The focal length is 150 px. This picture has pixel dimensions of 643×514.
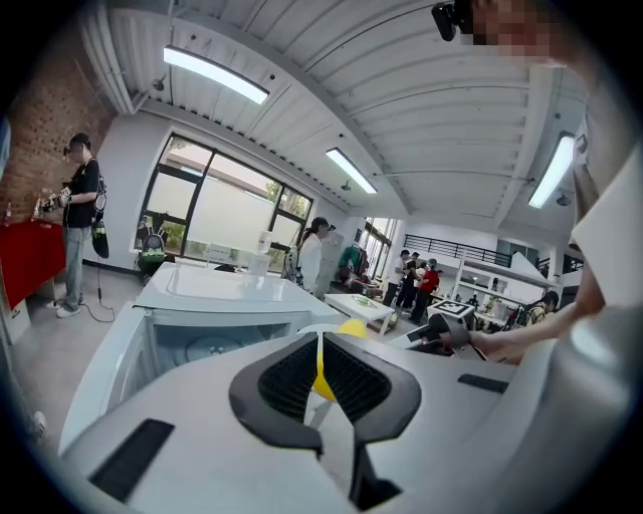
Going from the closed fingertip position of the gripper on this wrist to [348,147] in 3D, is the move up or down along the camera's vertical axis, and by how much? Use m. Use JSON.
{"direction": "up", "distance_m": 1.832}

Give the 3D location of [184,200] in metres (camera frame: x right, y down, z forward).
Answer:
(-2.570, -1.110, 2.205)

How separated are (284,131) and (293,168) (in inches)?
45.33

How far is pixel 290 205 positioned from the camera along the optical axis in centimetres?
383.0

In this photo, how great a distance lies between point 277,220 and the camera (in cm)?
369.7

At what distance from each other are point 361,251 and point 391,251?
2.023 m

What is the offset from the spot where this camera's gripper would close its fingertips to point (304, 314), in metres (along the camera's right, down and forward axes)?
(-0.048, 0.090, 0.267)

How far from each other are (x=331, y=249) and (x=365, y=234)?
2.067 m

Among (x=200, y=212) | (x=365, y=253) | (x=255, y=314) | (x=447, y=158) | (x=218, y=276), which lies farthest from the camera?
(x=365, y=253)

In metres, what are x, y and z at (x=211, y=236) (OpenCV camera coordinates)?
(-2.245, -0.464, 2.735)

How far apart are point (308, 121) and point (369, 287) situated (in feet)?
14.399

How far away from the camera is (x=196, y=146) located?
2.054 metres

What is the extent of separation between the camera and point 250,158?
2.608 meters

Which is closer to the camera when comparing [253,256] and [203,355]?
[203,355]

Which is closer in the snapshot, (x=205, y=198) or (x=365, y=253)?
(x=205, y=198)

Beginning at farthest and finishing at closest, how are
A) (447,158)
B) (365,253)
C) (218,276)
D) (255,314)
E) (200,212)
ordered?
(365,253), (200,212), (447,158), (218,276), (255,314)

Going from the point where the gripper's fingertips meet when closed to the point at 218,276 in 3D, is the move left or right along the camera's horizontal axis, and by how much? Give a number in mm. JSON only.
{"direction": "left", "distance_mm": 311}

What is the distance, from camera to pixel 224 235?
2.913 metres

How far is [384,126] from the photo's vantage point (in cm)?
146.2

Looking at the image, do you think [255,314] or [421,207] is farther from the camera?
[421,207]

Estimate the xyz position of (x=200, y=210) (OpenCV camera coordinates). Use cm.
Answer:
(-235.8, -95.7, 246.7)

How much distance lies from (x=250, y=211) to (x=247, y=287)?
330.2 cm

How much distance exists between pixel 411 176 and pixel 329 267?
9.579 ft

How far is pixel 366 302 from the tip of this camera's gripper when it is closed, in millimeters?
1902

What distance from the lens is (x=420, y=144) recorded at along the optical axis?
4.911 ft

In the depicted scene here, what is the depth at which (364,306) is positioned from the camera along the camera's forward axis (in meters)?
1.677

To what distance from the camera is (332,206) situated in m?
4.415
